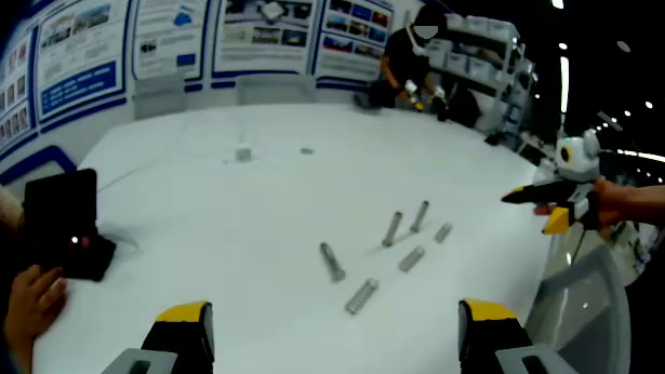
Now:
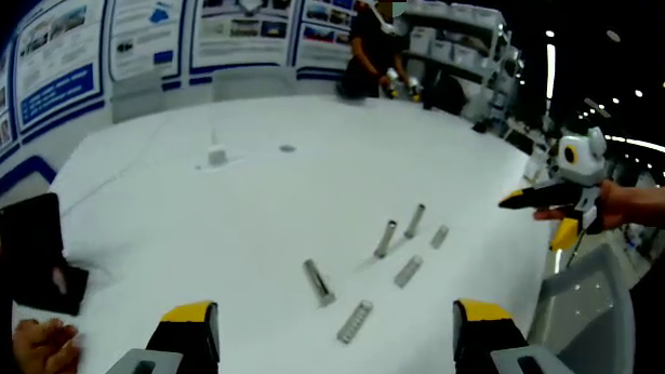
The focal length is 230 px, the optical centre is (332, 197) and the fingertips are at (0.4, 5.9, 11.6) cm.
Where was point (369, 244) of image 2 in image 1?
[377, 235]
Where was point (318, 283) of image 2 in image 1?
[331, 262]
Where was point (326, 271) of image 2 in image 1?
[338, 253]
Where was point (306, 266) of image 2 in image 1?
[321, 247]
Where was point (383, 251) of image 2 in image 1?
[390, 240]
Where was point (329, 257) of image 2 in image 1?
[341, 242]
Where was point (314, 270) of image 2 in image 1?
[327, 251]
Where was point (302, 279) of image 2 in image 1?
[316, 258]
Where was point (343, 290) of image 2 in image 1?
[352, 269]
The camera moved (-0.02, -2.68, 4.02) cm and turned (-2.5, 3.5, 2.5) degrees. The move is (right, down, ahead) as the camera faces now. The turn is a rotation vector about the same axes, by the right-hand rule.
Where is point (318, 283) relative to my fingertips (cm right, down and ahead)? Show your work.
In image 1: (331, 262)
Lens distortion: too large to triangulate
Estimated depth ≈ 23.9 cm
Right of the camera ≈ -1.5 cm
Down from the camera ≈ 9.4 cm
Offset = (right, down, depth) - fingertips = (-1.5, 9.4, 23.9) - (0.4, 5.9, 11.6) = (-1.9, 3.5, 12.3) cm
Would the fingertips close on that exact spot? no
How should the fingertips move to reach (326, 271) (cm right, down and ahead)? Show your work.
In image 1: (338, 253)
Lens distortion: small
Corrected for the turn = (338, 253) rotated by (2.5, -3.5, -2.5) degrees = (326, 242)
Disparity in y = 242 - 271 = -29 px
Pixels from centre = 242 - 197 = 45 px
Depth = (focal length · move down - pixels from centre · move ahead) / disparity = (230 · (-2.68) - 45 · 4.02) / (-29) = (-616.4 - 180.9) / (-29) = -797.3 / (-29) = 27.5 cm
Right of the camera ≈ -0.7 cm
Down from the camera ≈ 9.2 cm
Offset = (right, down, depth) - fingertips = (-0.7, 9.2, 27.5) - (0.4, 5.9, 11.6) = (-1.1, 3.3, 15.9) cm
Would the fingertips close on that exact spot? no
